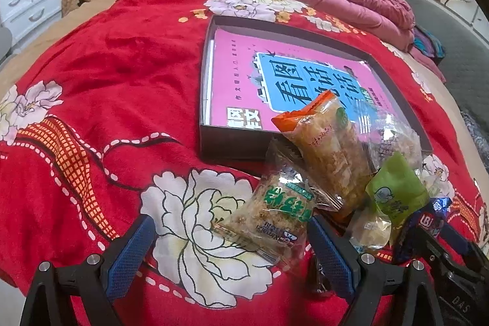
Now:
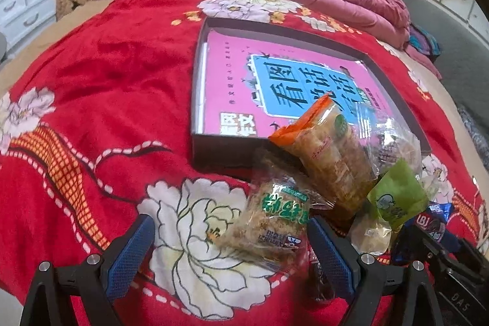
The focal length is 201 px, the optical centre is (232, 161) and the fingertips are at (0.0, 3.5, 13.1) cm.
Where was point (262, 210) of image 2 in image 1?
[263, 201]
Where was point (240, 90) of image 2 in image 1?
[246, 86]
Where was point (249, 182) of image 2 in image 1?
[254, 175]
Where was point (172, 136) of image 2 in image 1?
[180, 129]
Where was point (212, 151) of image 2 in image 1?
[219, 144]
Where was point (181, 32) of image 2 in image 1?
[189, 30]
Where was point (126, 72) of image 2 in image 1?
[134, 67]
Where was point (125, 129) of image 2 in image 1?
[134, 121]
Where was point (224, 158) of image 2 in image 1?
[230, 151]
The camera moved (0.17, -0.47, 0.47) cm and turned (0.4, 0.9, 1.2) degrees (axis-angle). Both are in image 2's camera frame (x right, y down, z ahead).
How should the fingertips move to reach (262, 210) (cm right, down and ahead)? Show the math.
Same point in image 1: (263, 201)
Lens distortion: small
Without the rotation = (263, 201) rotated by (-0.4, -0.9, -1.2) degrees = (261, 202)
Disparity in y = 202 - 210 = -8 px, too small to triangulate
Depth ≈ 10.7 cm
Right of the camera = (x - centre x) · depth / focal length = (262 - 232) · 10.7 / 201 = 1.6 cm
Down from the camera = (y - centre y) · depth / focal length = (210 - 161) · 10.7 / 201 = 2.6 cm
Offset = (right, down, depth) - fingertips = (1.6, 2.6, 10.7) - (0.0, 3.5, 13.1) = (1.6, -0.9, -2.4) cm
Between the fingers? maybe
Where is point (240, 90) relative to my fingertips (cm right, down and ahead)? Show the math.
Same point in image 1: (246, 86)
Lens distortion: small
Without the rotation = (246, 86) rotated by (-0.4, -0.9, -1.2) degrees = (241, 87)
Disparity in y = 87 - 90 = -3 px, too small to triangulate
Depth ≈ 19.7 cm
Right of the camera ≈ 0.8 cm
Down from the camera ≈ -7.2 cm
Offset = (right, down, depth) - fingertips = (0.8, -7.2, 19.7) - (0.0, 3.5, 13.1) = (0.8, -10.7, 6.6) cm
Between the fingers? no
